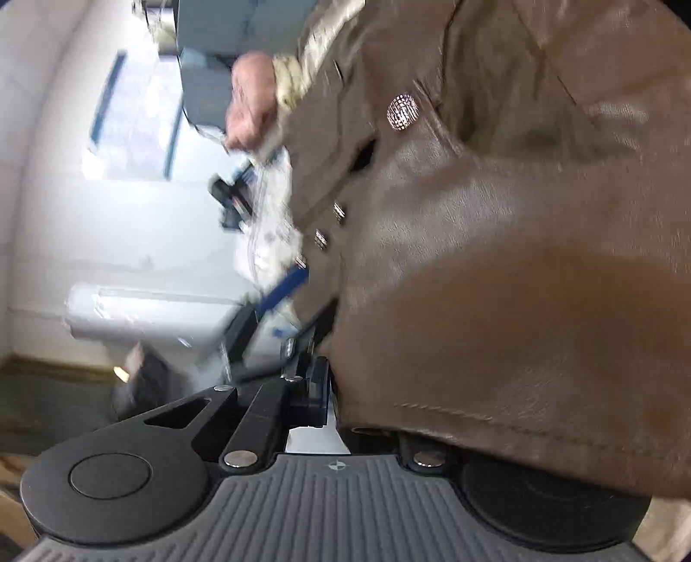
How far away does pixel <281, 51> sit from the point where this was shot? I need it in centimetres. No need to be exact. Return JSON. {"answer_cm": 54}
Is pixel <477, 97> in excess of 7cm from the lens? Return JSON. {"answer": true}
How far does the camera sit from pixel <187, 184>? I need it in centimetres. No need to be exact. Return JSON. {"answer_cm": 209}
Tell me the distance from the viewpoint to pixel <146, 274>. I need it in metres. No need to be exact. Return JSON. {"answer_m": 2.10}
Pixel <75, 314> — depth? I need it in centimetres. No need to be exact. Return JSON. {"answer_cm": 183}
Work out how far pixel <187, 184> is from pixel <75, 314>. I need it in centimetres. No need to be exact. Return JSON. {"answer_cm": 132}
